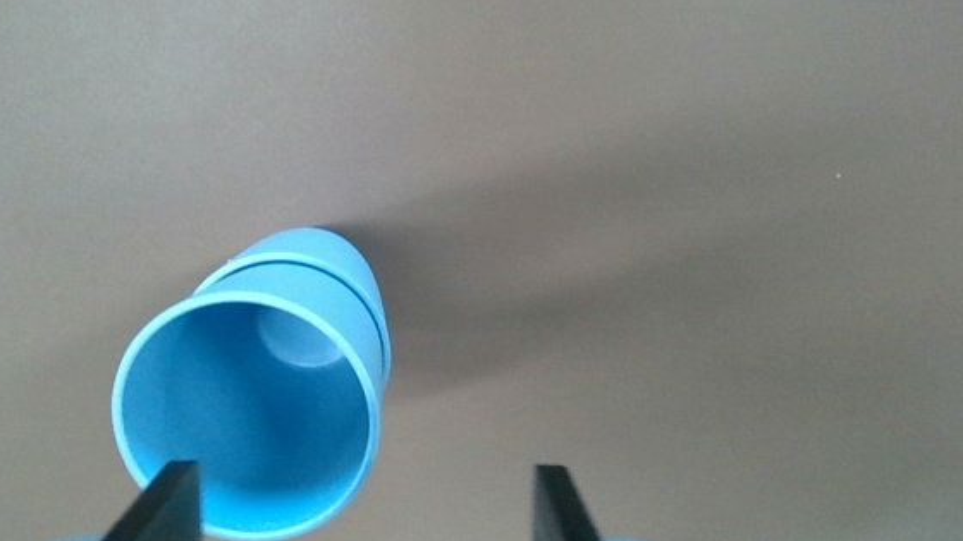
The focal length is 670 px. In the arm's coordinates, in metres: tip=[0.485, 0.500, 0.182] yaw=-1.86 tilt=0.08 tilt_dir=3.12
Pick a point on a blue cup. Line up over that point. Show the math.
Blue cup: pixel (215, 390)
Going straight down, the gripper lands at: (375, 448)
Offset right in the image ≈ -0.065 m
Offset up in the image ≈ -0.013 m (measured parallel to the ground, though from here the point appears above the landing spot)
Image right, in the arm's axes = (cos(yaw), sin(yaw)) = (cos(-1.86), sin(-1.86)) = (-0.285, -0.958)
Image up, in the arm's axes = (-sin(yaw), cos(yaw)) = (0.958, -0.285)
Move = offset right × image right + offset up × image up = -0.065 × (-0.285, -0.958) + (-0.013) × (0.958, -0.285) = (0.006, 0.066) m
New position = tip + move = (0.485, 0.500) + (0.006, 0.066) = (0.491, 0.566) m
Length of the move = √(0.006² + 0.066²) = 0.066 m
Lined up before moving (within 0.02 m)? 0.066 ≥ 0.02, so no
